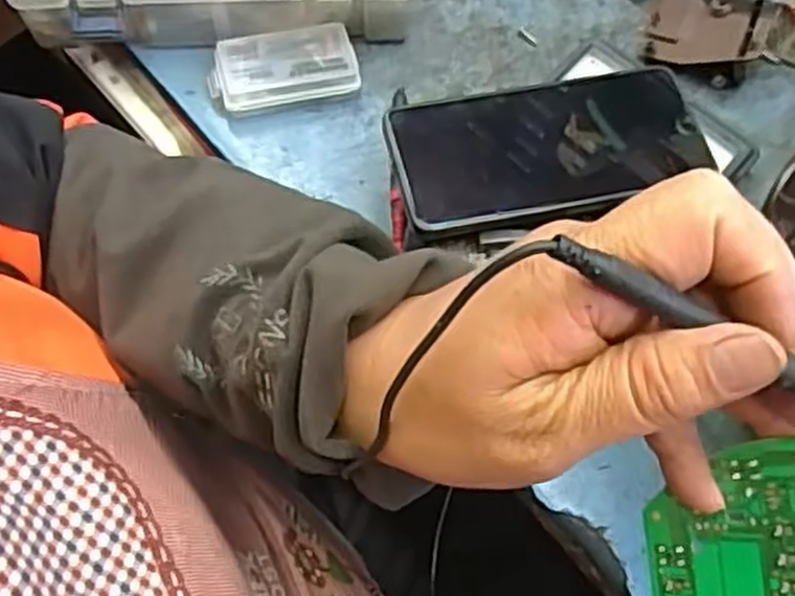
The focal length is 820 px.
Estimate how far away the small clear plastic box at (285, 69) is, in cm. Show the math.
Edges: (210, 83), (357, 56)
Real size ≈ 8.9 cm
Size in the image = √((357 − 210)² + (83 − 56)²) = 149 px
Depth = focal length × real size ÷ size in the image = 820 × 8.9 ÷ 149 = 49.0 cm
